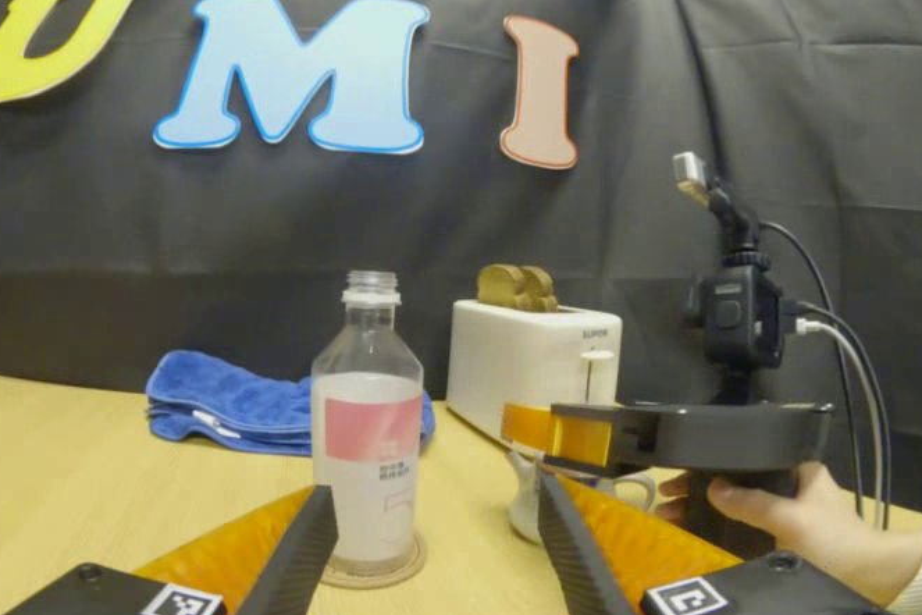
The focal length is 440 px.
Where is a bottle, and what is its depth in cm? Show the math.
Pixel: (365, 368)
Edge pixels: (312, 423), (420, 423)
Size in the image = 420 − 312 = 108 px
Actual size ≈ 5.9 cm
Depth = focal length × actual size ÷ size in the image = 440 × 5.9 ÷ 108 = 24.0 cm
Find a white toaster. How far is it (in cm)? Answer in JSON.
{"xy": [531, 361], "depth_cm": 45.0}
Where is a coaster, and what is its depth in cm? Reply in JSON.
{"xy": [341, 579], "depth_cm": 22.5}
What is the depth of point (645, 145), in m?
0.682
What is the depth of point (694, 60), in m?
0.702
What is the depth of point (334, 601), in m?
0.207
